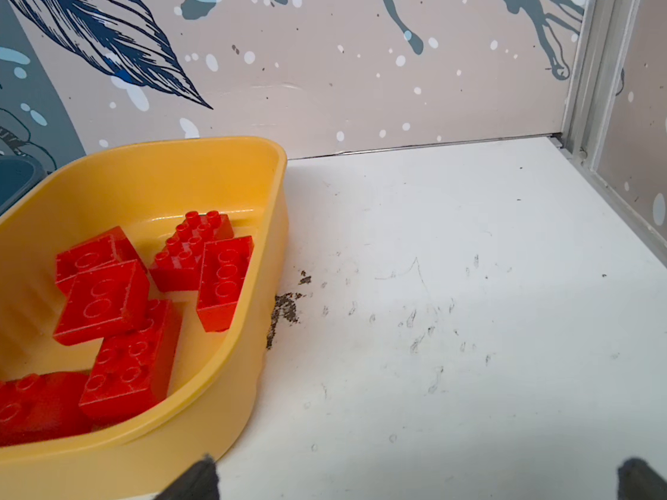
Question: the depth at the spot at pixel (434, 72)? Reply in plain English.
Answer: Approximately 438 mm.

Question: How far away does the spot at pixel (76, 224) sit from the point where this was shot? Reply in plain English.
Answer: About 339 mm.

Question: Can you tell how far the spot at pixel (489, 277) is from the camera? Reply in plain English.
Answer: About 274 mm.

